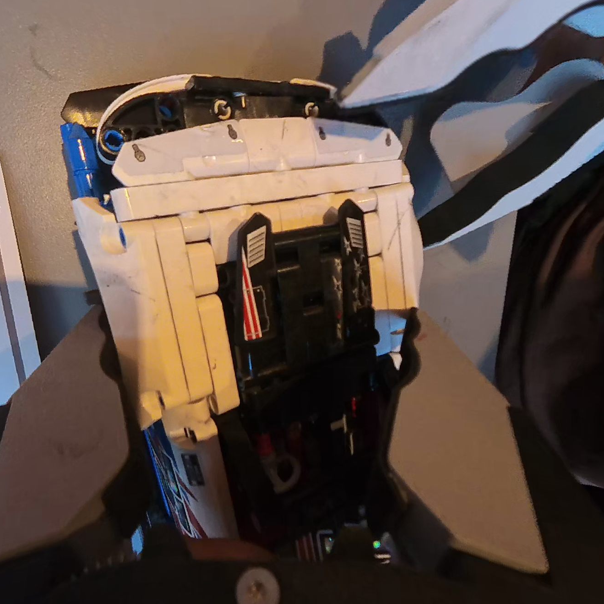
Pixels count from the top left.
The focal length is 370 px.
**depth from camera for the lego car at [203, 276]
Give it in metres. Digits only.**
0.106

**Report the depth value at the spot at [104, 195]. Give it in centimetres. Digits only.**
10.8

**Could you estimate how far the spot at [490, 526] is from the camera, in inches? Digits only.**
2.4

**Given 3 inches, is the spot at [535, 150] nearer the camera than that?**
Nope.

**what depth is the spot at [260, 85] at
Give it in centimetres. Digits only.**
12.1

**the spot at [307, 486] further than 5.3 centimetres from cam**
Yep.

